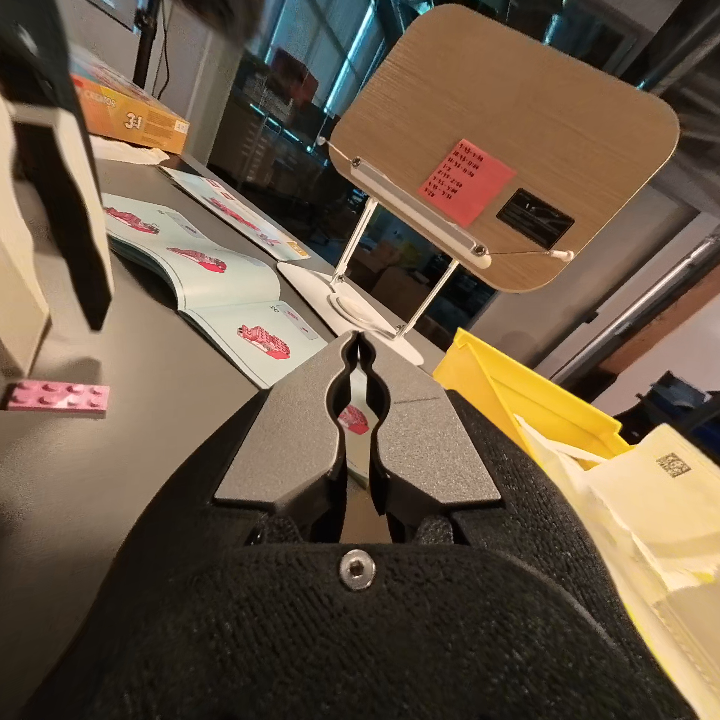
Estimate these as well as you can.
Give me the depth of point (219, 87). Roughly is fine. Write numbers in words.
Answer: One hundred twelve inches.
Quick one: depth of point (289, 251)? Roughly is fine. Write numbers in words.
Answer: Twenty inches.
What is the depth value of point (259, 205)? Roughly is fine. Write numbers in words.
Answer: One hundred forty-one inches.
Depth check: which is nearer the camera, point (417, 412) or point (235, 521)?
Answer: Point (235, 521).
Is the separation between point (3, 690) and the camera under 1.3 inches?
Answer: No.
